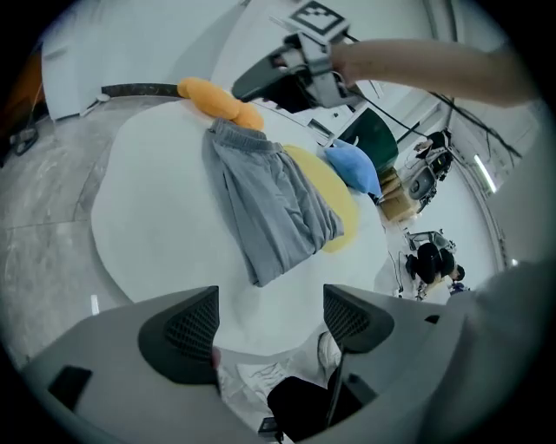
**I'd like the distance from the camera to the grey shorts at x=270, y=209. Measure in mm. Answer in a sentence.**
The grey shorts at x=270, y=209 sit about 187 mm away.

**I want to know how far the yellow mat at x=345, y=209 is from the camera. Measure in mm. Tell me briefly.**
352 mm from the camera.

**Using depth, how far is the grey shorts at x=270, y=209 from the surface at x=239, y=251? Measure in mm. Answer in a sentence.**
It comes to 72 mm.

**What's the as-the-crow-flies distance from the surface at x=219, y=269 to the yellow mat at x=345, y=209? Measure in mm. Tell me briefly.**
Straight line: 350 mm.

